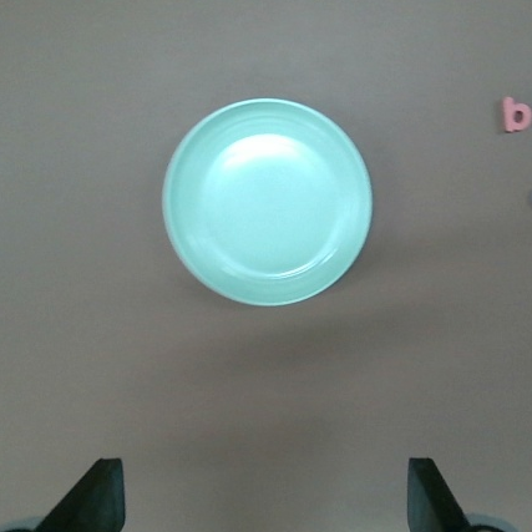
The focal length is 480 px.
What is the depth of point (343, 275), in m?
0.51
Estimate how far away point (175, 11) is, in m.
0.45
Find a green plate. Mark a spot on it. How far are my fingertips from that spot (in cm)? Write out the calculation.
Where the fingertips would meet: at (267, 469), depth ≈ 16.4 cm
Green plate: at (267, 197), depth ≈ 48.2 cm
Forward = object depth − fingertip depth = 48.2 − 16.4 = 31.8 cm
Right of the fingertips ≈ -2.0 cm
Down from the fingertips ≈ -15.2 cm
Total distance = √(forward² + right² + down²) = √(31.8² + (-2.0)² + (-15.2)²) = 35.3 cm
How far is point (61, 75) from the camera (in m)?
0.46
